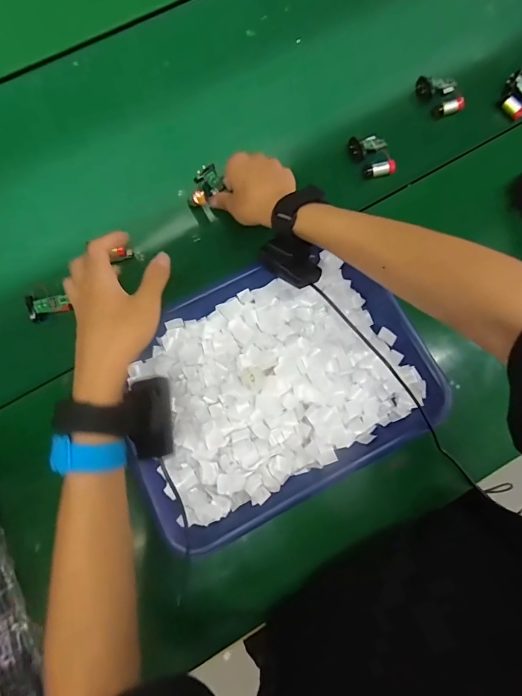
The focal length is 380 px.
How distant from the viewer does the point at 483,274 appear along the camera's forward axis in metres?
0.274

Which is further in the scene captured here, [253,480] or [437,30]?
[437,30]

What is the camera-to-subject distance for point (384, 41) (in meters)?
0.559

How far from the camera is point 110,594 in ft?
0.909

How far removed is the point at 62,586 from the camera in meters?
0.267

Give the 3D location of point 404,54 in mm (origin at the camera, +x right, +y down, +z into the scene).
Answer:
(206, -421, 548)

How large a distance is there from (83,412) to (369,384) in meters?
0.289

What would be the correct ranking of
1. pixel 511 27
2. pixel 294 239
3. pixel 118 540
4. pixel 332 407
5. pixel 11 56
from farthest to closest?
1. pixel 11 56
2. pixel 511 27
3. pixel 332 407
4. pixel 294 239
5. pixel 118 540

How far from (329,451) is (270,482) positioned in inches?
2.77

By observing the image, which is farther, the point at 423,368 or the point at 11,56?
the point at 11,56

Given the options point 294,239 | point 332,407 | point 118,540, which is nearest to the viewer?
point 118,540

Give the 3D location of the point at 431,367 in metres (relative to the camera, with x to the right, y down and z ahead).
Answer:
(0.187, 0.022, 0.417)

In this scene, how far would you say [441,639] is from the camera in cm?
37.3

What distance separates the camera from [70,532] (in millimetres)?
270

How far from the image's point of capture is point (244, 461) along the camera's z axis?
0.405 meters

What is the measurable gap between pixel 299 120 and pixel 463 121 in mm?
271

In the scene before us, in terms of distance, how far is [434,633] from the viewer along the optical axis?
0.377 m

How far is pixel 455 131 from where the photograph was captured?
533 millimetres

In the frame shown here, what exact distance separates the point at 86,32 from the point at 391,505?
876 millimetres

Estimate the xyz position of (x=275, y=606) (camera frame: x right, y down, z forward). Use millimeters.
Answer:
(15, 269, 398)

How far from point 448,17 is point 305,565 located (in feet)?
2.513

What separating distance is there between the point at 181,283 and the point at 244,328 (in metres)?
0.093
